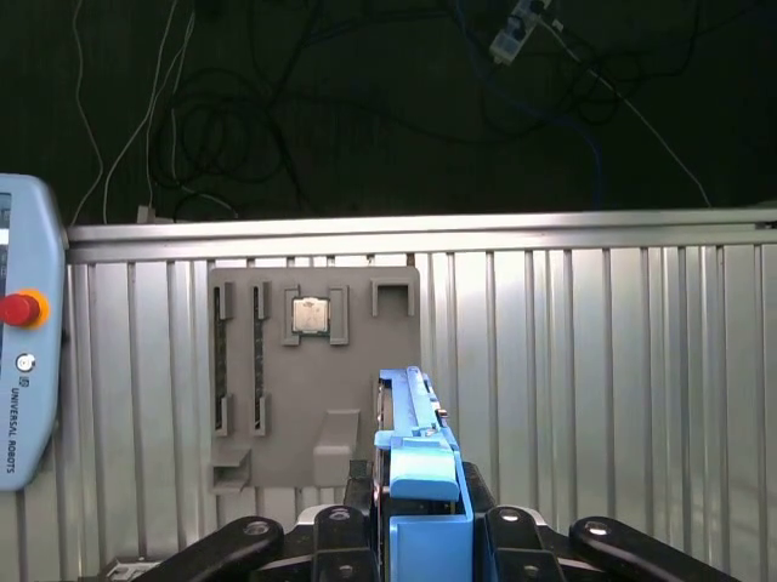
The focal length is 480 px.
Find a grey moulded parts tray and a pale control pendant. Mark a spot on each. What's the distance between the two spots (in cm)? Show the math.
Grey moulded parts tray: pixel (363, 365), depth ≈ 47.4 cm
Pale control pendant: pixel (26, 399), depth ≈ 44.0 cm
Offset across the image ≈ 31.3 cm
Depth offset = 47.4 - 44.0 = 3.4 cm
Distance = √(offset across the image² + depth offset²) = √(31.3² + 3.4²) = 31.5 cm
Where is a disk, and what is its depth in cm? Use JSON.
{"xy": [418, 466], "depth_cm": 12.3}
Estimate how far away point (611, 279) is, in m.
0.49
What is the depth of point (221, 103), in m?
1.31
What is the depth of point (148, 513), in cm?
48.2
